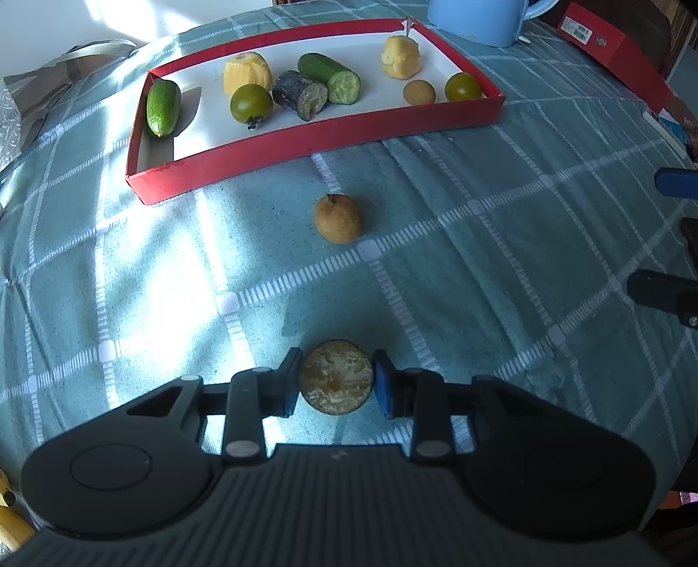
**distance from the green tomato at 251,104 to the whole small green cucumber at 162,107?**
The actual distance between the green tomato at 251,104 and the whole small green cucumber at 162,107 is close to 85 mm.

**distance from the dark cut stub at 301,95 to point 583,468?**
The actual distance between the dark cut stub at 301,95 and point 583,468 is close to 264 mm.

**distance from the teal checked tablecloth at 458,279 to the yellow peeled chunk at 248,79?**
The actual distance between the teal checked tablecloth at 458,279 and the yellow peeled chunk at 248,79 is close to 239 mm.

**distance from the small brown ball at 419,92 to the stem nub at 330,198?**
The actual distance between the small brown ball at 419,92 and the stem nub at 330,198 is close to 146 mm.

